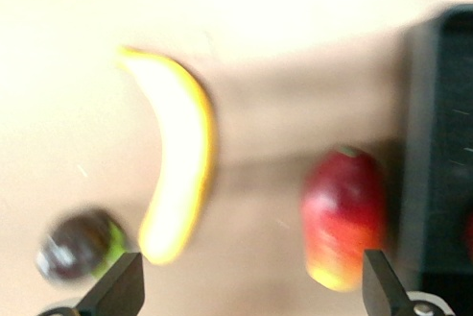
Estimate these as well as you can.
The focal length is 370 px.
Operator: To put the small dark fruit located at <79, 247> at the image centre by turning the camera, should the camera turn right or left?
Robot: left
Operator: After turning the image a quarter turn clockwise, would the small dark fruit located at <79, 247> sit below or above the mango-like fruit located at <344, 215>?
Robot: above
